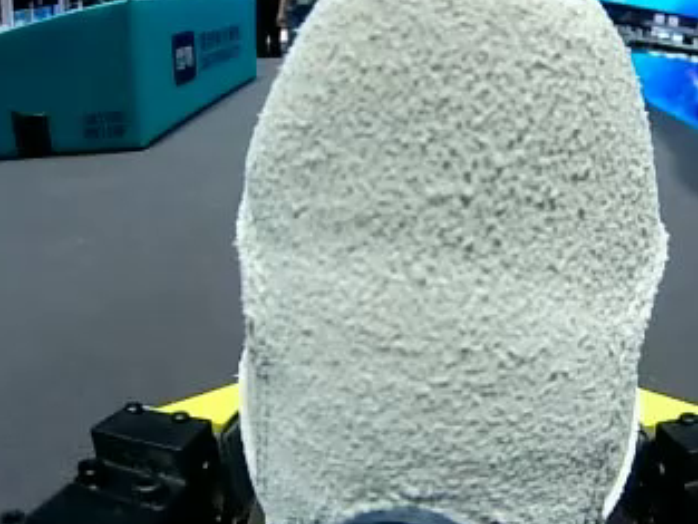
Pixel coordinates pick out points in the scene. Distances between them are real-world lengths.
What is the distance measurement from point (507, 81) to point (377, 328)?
0.036 m

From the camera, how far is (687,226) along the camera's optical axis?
9.48 inches

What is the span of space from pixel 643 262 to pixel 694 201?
297 millimetres

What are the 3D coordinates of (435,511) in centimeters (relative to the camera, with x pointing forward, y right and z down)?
(5.9, 1.0, 3.5)

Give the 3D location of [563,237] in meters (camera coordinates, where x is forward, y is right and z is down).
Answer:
(0.056, 0.027, -0.003)

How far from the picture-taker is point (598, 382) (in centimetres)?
5.7

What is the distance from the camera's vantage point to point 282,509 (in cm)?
6.9

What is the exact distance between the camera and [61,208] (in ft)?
1.009

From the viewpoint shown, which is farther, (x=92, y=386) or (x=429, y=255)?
(x=92, y=386)

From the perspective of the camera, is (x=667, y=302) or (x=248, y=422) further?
(x=667, y=302)

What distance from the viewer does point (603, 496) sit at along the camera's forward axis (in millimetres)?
59

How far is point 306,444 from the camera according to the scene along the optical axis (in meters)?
0.066

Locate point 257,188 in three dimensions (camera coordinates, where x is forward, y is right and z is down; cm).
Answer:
(6.7, -1.3, -1.0)

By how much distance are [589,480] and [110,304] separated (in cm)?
21.2

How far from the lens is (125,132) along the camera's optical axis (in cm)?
40.3

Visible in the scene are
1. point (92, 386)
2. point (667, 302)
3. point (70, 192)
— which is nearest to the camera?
point (92, 386)

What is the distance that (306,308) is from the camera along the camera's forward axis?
0.211 ft

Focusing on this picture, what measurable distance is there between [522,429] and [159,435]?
0.194ft

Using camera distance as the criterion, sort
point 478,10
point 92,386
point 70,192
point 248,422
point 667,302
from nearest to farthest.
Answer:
point 478,10
point 248,422
point 92,386
point 667,302
point 70,192

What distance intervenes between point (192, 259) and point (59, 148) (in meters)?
0.307

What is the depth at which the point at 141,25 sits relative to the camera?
0.366m

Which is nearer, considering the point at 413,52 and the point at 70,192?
the point at 413,52

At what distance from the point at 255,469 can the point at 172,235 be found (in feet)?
0.702
